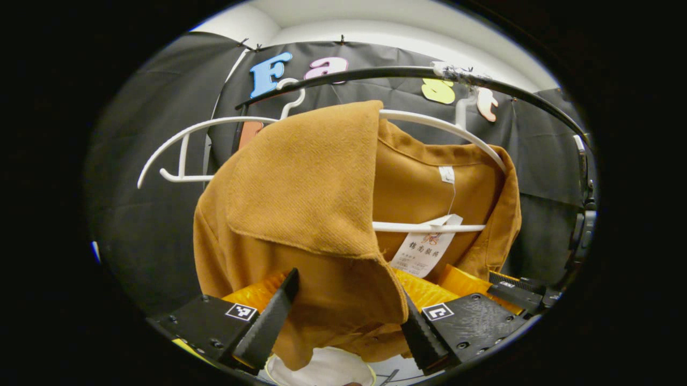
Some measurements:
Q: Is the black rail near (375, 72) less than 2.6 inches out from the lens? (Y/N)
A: N
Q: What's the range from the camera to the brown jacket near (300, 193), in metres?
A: 0.071 metres
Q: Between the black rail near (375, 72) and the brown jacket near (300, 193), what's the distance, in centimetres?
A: 16.6 centimetres
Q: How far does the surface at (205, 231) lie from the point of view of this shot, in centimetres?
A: 9.0 centimetres
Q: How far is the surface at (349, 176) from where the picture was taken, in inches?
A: 2.7 inches
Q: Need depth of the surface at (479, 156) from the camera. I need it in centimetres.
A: 11.7 centimetres
